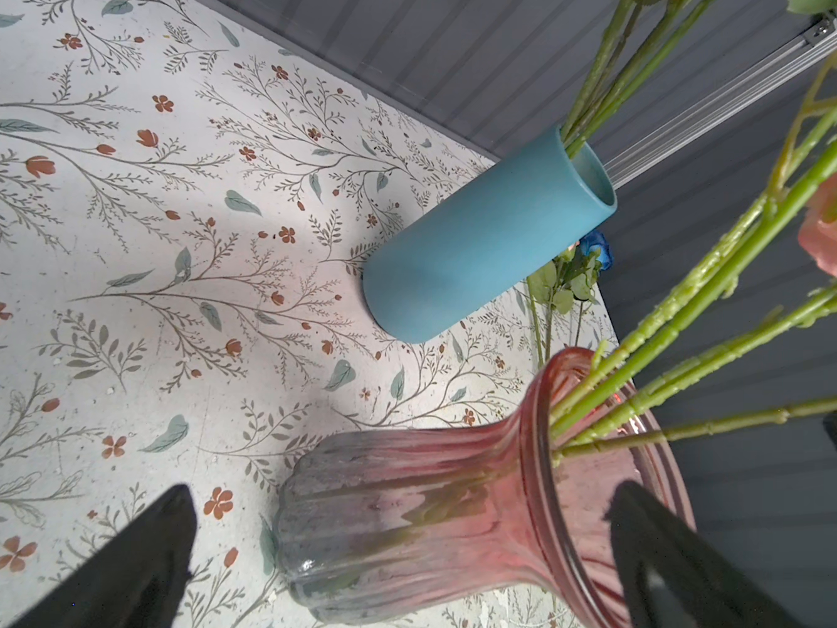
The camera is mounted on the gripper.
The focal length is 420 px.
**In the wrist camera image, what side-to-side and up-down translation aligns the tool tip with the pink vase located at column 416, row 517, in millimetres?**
7 right; 101 down

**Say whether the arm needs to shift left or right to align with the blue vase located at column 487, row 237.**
right

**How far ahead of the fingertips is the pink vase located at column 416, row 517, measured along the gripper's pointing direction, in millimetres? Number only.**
65

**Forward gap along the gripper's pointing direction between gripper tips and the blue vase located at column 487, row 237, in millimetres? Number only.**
223

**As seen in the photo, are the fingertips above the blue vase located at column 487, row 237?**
no

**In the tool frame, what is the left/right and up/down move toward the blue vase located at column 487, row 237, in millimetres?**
63 right; 36 down

